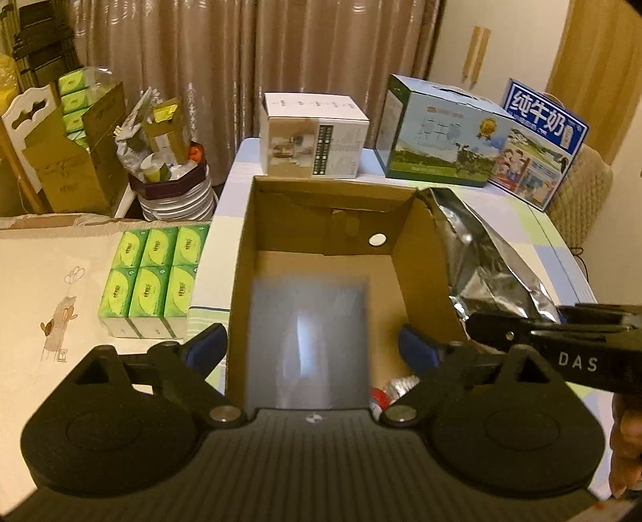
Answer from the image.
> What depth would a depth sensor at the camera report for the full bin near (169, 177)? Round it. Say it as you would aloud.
ninety-one centimetres
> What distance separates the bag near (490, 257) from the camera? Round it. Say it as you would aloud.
sixteen centimetres
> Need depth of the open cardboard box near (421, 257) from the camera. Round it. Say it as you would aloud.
thirty-six centimetres
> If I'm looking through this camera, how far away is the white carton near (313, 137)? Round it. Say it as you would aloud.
fifty centimetres
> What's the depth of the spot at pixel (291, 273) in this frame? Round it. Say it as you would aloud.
forty-two centimetres
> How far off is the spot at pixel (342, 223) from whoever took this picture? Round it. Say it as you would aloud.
forty centimetres
